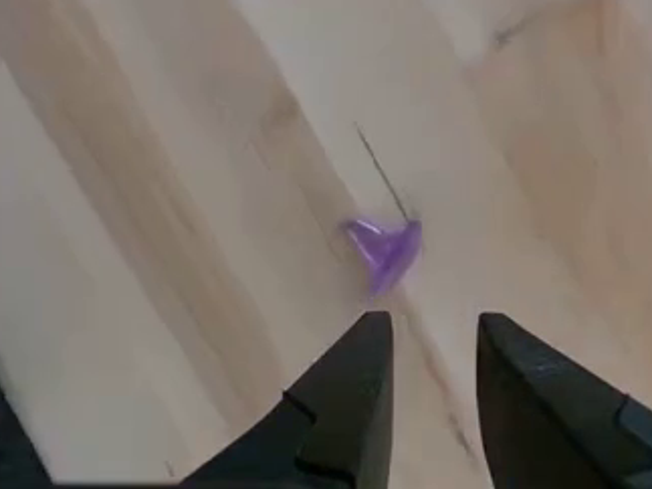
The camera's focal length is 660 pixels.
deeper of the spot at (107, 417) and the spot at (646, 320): spot at (107, 417)
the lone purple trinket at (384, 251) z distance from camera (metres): 0.190
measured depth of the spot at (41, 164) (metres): 0.220
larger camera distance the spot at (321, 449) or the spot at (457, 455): spot at (457, 455)
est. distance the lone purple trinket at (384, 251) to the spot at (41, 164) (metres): 0.116
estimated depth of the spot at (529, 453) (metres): 0.079
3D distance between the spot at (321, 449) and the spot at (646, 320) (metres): 0.139
